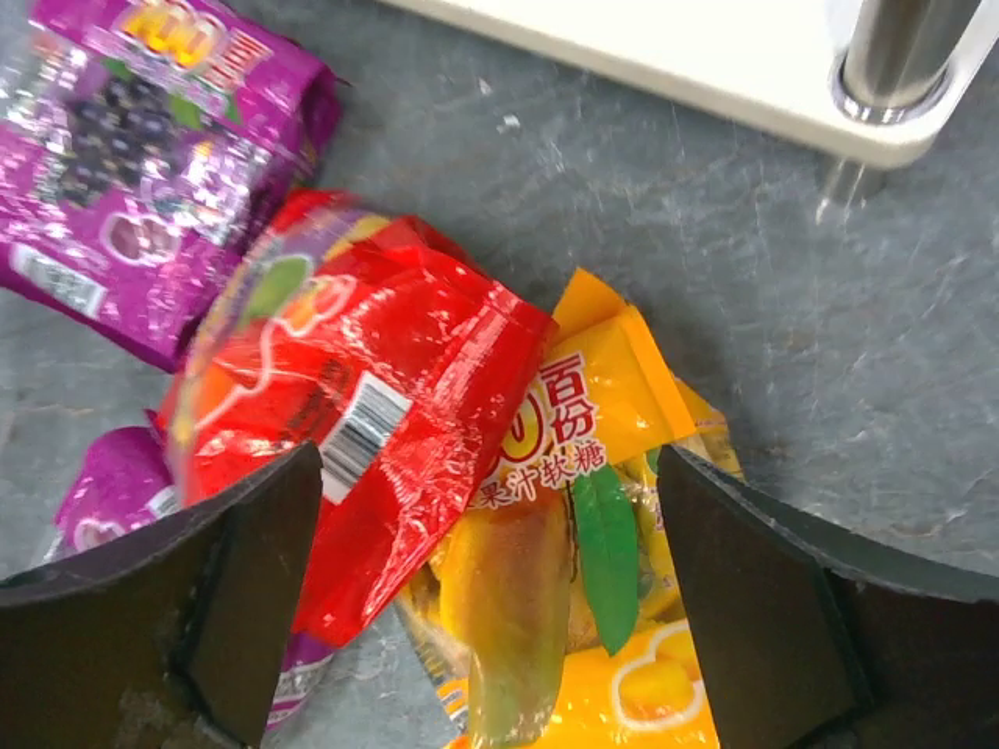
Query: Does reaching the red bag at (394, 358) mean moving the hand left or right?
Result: Left.
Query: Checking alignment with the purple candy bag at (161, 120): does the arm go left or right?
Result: Left.
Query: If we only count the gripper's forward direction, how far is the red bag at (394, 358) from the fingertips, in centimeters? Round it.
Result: 5 centimeters.
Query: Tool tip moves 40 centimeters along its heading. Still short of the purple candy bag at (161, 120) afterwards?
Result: Nope.
